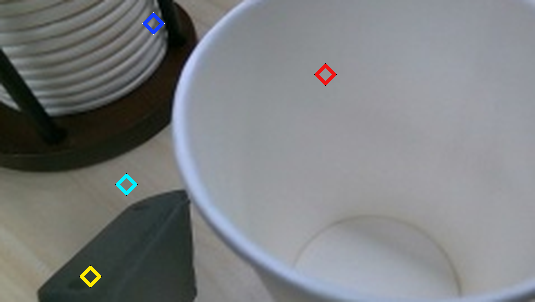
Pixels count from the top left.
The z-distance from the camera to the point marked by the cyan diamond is 7.4 inches.
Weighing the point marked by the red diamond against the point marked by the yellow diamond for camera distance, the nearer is the point marked by the yellow diamond.
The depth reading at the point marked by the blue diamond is 8.0 inches.
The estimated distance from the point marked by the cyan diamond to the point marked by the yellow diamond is 4.8 inches.
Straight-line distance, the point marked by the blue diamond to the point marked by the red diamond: 4.2 inches.
